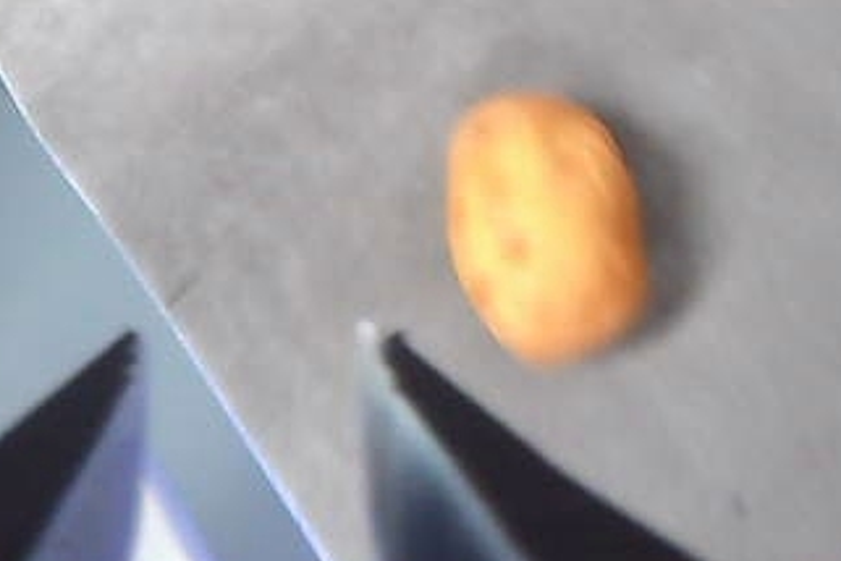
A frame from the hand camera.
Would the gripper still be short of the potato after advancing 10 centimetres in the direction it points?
Yep

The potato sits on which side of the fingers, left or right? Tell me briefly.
With respect to the fingers, the potato is located on the right.

